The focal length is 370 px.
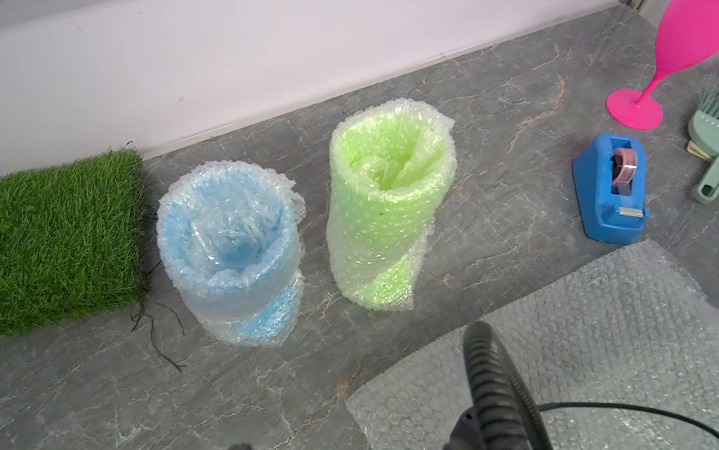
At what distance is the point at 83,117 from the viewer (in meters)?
0.464

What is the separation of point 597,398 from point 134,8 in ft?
2.017

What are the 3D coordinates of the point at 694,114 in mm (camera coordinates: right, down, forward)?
(451, -138, 537)

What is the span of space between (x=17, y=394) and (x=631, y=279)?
0.656 metres

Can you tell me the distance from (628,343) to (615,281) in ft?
0.214

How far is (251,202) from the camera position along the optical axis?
0.263 meters

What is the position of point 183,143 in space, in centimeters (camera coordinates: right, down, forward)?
(-24.6, -10.4, 51.1)

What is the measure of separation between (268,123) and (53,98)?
0.257m

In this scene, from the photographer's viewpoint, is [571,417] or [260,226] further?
[571,417]

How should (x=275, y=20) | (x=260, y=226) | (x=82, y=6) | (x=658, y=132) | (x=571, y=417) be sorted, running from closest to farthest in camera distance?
(x=260, y=226) → (x=571, y=417) → (x=82, y=6) → (x=275, y=20) → (x=658, y=132)

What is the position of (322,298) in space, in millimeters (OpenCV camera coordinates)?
(-41, 77, 401)

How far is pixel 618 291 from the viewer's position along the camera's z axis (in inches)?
16.35

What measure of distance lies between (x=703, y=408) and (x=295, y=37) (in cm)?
59.5

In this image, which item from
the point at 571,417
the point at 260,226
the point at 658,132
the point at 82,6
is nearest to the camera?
the point at 260,226

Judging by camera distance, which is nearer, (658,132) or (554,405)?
(554,405)

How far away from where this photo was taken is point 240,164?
0.862ft

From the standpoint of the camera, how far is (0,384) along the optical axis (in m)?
0.344

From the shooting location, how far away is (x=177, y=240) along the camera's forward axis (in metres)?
0.239

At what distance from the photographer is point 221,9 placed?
45.4cm

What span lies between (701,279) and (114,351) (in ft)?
2.098

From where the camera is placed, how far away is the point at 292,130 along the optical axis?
530 mm

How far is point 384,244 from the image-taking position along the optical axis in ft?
0.964

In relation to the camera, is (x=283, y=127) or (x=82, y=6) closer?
(x=82, y=6)
